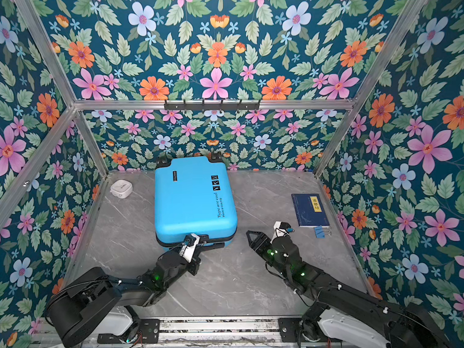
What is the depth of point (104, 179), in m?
1.24
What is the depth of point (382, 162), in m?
0.83
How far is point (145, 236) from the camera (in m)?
0.98
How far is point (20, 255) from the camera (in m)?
0.71
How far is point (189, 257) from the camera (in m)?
0.74
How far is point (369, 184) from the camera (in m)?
0.90
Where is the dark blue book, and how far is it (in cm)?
(310, 207), 106.3 cm
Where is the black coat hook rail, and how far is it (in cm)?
(203, 106), 93.2 cm
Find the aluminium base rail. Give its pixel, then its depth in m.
(189, 330), 0.761 m
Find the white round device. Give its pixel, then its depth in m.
(120, 188), 1.101 m
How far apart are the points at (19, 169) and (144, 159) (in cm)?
57.8
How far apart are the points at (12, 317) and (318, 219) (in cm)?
118.9
